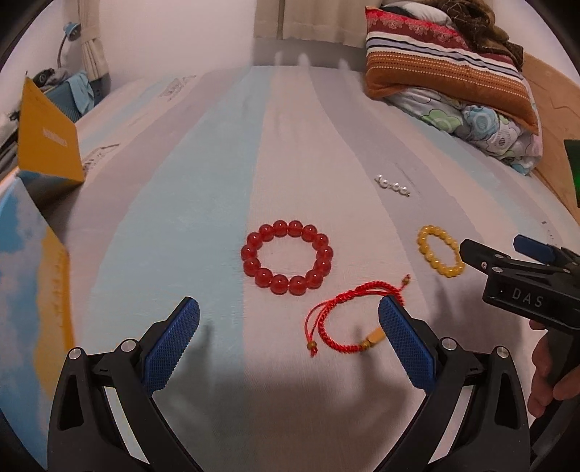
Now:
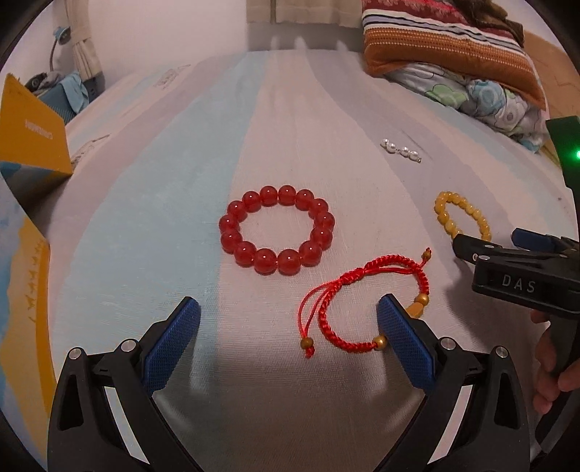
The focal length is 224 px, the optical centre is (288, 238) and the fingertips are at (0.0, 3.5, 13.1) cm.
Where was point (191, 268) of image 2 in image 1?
[218, 287]
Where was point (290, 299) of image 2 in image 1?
[298, 313]
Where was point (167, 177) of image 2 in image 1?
[186, 200]
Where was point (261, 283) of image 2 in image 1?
[276, 301]
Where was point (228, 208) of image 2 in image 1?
[248, 238]
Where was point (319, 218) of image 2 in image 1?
[321, 250]
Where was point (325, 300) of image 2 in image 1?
[323, 313]
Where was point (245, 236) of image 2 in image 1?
[263, 262]
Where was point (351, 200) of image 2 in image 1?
[346, 234]
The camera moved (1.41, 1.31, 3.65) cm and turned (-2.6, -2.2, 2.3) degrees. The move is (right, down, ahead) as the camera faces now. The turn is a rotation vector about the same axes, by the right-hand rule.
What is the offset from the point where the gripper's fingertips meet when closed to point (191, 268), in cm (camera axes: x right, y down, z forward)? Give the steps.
In image 1: (218, 287)
Lens distortion: small
With the camera's turn undone = (218, 287) rotated by (2.6, 2.2, -2.3) degrees = (230, 279)
Disparity in x = 230 - 191 = 39 px
Pixels from centre = 230 - 288 = -58 px
Depth = (focal length * move right - pixels from centre * move ahead) / disparity = (224 * 1.41 - (-58) * 3.65) / 39 = (315.84 - (-211.7)) / 39 = 527.54 / 39 = 13.5 cm
Right of the camera ≈ -6.3 cm
Down from the camera ≈ 1.9 cm
From the fingertips = (right, down, depth) - fingertips = (-6.3, 1.9, 13.5) - (0.0, 3.5, 13.1) = (-6.3, -1.6, 0.4) cm
Between the fingers? no
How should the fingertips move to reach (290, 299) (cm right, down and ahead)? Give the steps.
In image 1: (298, 313)
Lens distortion: too large to triangulate
Estimated depth ≈ 11.6 cm
Right of the camera = (x - centre x) * depth / focal length = (290 - 288) * 11.6 / 224 = 0.1 cm
Down from the camera = (y - centre y) * depth / focal length = (299 - 238) * 11.6 / 224 = 3.2 cm
From the fingertips = (right, down, depth) - fingertips = (0.1, 3.2, 11.6) - (0.0, 3.5, 13.1) = (0.1, -0.3, -1.5) cm
Between the fingers? yes
